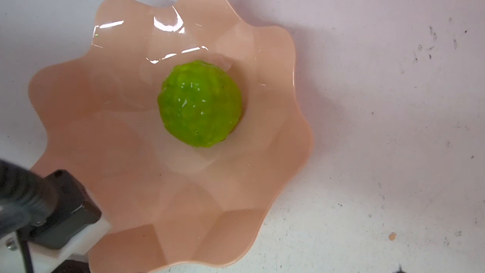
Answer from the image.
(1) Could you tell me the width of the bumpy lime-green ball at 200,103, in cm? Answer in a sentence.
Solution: The true width of the bumpy lime-green ball at 200,103 is 7.1 cm.
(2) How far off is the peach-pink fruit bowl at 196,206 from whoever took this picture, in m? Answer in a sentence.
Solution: Seen from the camera, the peach-pink fruit bowl at 196,206 lies at a depth of 0.245 m.
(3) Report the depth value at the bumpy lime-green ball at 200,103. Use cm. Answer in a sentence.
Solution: The camera sees the bumpy lime-green ball at 200,103 at a depth of 21.3 cm.
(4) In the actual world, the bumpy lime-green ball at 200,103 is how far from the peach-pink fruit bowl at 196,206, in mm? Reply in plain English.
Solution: Straight-line distance, the bumpy lime-green ball at 200,103 to the peach-pink fruit bowl at 196,206: 94 mm.
